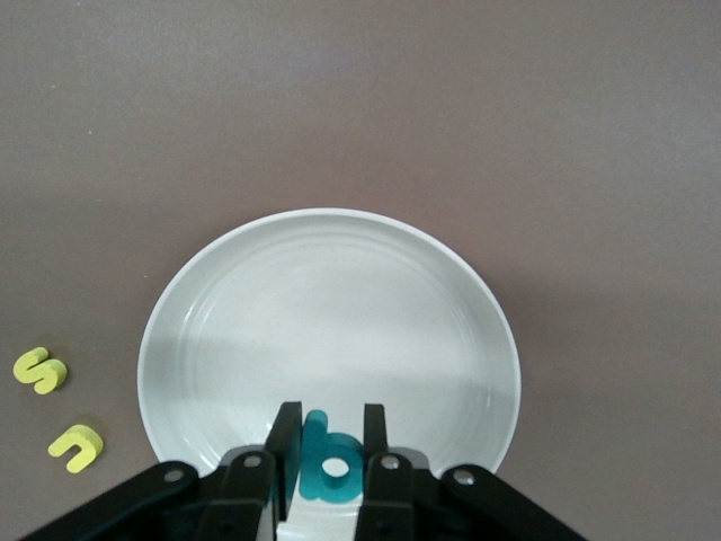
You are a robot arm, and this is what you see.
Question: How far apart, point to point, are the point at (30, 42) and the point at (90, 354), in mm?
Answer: roughly 162 mm

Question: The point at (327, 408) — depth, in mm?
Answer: roughly 248 mm

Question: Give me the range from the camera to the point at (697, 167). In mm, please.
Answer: roughly 223 mm

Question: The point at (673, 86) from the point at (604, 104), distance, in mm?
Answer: roughly 34 mm

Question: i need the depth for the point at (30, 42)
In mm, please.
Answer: roughly 209 mm

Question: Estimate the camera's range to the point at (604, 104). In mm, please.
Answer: roughly 216 mm

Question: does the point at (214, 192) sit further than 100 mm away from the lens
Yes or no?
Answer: yes

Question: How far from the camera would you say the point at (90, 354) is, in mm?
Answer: roughly 245 mm

